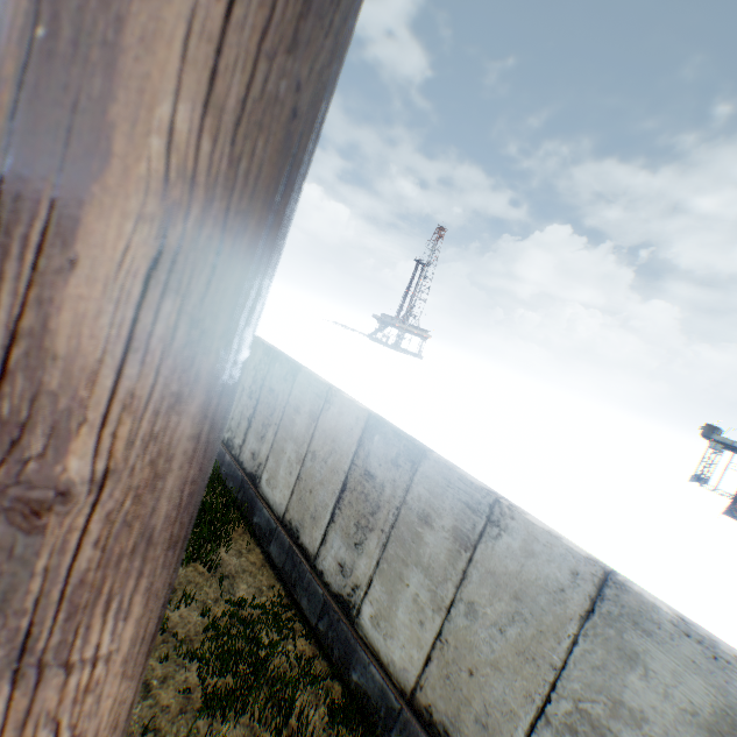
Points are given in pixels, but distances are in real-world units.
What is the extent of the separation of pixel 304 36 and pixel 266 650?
7.24 metres

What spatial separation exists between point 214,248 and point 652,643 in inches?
183

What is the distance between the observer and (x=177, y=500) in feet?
1.00

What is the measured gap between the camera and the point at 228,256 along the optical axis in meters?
0.26

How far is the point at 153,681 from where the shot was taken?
4.73m

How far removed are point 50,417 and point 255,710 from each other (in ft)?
21.4

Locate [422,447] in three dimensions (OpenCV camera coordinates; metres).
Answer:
(0.77, 1.14, 5.34)

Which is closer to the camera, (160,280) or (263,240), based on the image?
(160,280)

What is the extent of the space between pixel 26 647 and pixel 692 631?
4500 mm

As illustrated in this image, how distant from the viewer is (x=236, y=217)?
0.83 ft

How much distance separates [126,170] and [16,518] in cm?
22

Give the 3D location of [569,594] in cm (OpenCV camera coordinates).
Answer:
(202, 227, 371)

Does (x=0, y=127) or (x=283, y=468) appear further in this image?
(x=283, y=468)

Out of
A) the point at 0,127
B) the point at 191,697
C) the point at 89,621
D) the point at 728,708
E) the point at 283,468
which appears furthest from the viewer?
the point at 283,468

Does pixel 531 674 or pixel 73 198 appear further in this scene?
pixel 531 674

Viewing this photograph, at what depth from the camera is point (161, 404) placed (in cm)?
26

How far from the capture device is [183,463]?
29 centimetres

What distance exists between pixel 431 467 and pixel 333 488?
2.13 meters

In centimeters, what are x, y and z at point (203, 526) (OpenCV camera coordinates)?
(-318, 306, 716)

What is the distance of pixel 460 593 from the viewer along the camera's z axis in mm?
4520

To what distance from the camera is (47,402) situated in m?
0.22

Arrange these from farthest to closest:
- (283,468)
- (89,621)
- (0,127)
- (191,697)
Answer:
(283,468) > (191,697) > (89,621) > (0,127)

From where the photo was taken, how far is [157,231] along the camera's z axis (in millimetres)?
224
